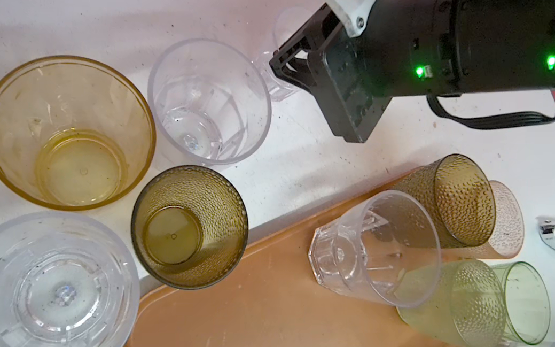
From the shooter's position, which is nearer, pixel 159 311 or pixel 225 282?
pixel 159 311

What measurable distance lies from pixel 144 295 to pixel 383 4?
0.817ft

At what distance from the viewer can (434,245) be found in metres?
0.293

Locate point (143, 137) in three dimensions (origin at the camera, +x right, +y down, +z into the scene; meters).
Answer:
(-0.084, -0.021, 0.228)

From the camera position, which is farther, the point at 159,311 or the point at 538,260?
the point at 538,260

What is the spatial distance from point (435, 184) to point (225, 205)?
0.567ft

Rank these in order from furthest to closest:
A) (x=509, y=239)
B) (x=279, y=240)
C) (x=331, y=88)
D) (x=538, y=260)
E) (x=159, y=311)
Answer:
1. (x=538, y=260)
2. (x=509, y=239)
3. (x=279, y=240)
4. (x=159, y=311)
5. (x=331, y=88)

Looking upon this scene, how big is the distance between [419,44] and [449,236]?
166 millimetres

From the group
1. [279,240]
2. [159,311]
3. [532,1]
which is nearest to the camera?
[532,1]

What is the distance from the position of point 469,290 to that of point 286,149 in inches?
8.02

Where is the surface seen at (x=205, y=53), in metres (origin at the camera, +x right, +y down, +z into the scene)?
(-0.050, -0.078, 0.254)

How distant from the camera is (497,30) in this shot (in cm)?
16.6

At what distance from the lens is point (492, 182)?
35.9 cm

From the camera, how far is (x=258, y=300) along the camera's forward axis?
0.308 metres

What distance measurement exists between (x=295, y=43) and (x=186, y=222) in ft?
0.514

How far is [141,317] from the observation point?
266mm

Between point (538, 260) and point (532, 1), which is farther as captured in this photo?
point (538, 260)

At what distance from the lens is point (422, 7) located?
18.9 cm

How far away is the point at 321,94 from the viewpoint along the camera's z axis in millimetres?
220

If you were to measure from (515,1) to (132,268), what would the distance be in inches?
8.97

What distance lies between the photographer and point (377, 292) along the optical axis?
0.859ft

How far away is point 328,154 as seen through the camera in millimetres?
380

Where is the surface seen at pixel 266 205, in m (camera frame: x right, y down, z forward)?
(-0.010, 0.028, 0.335)
